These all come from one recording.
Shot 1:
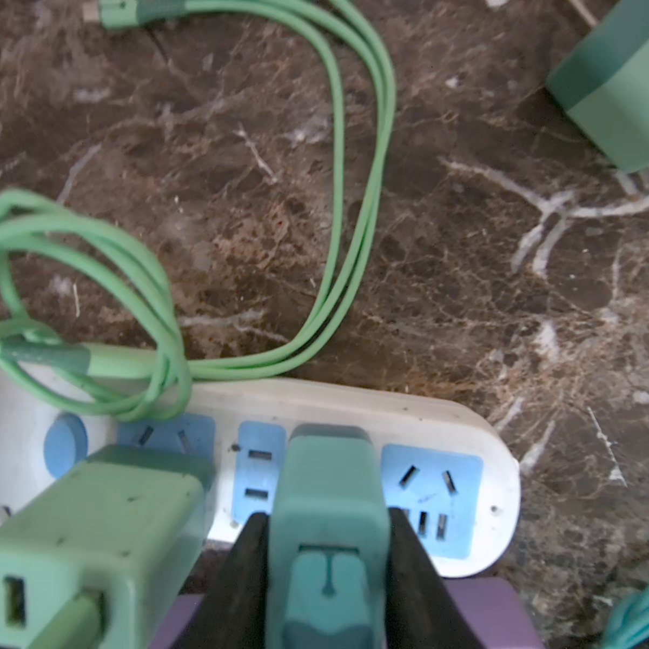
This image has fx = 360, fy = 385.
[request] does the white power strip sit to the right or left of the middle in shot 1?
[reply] Right.
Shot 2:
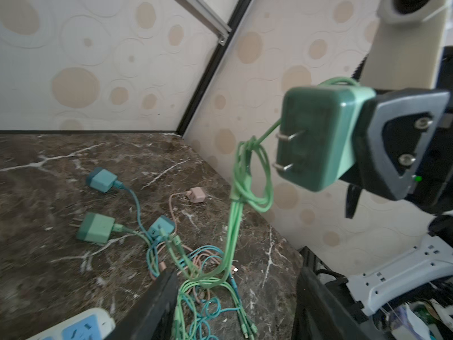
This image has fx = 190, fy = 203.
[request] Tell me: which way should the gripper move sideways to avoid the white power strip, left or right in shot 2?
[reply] Right.
